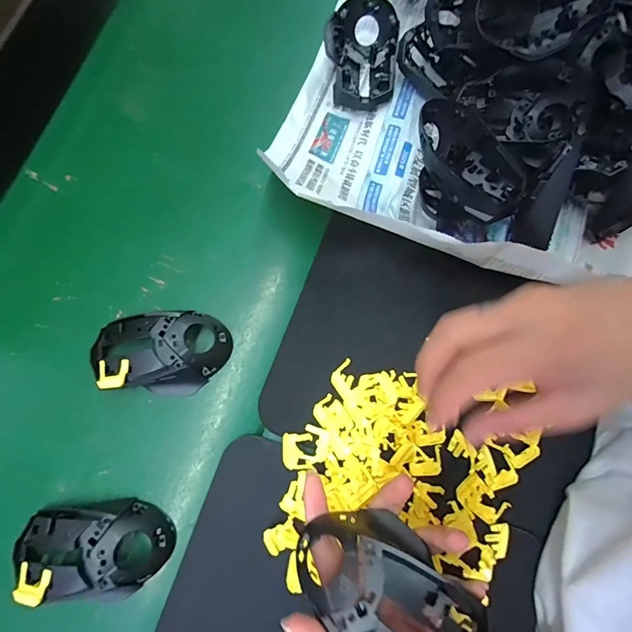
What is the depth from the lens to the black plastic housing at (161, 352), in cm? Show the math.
Edges: (90, 352), (232, 352)
Real span across the view ≈ 12.3 cm
Apparent span = 232 - 90 = 142 px
Focal length ≈ 370 px
Depth = focal length · real span / apparent span = 370 · 12.3 / 142 = 32.0 cm
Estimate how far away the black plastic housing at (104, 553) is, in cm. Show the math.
Edges: (12, 557), (176, 540)
Real span across the view ≈ 13.0 cm
Apparent span = √((176 - 12)² + (557 - 540)²) = 165 px
Depth = focal length · real span / apparent span = 370 · 13.0 / 165 = 29.2 cm
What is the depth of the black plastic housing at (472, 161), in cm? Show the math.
Edges: (422, 106), (510, 215)
Real span across the view ≈ 12.6 cm
Apparent span = √((510 - 422)² + (215 - 106)²) = 140 px
Depth = focal length · real span / apparent span = 370 · 12.6 / 140 = 33.3 cm
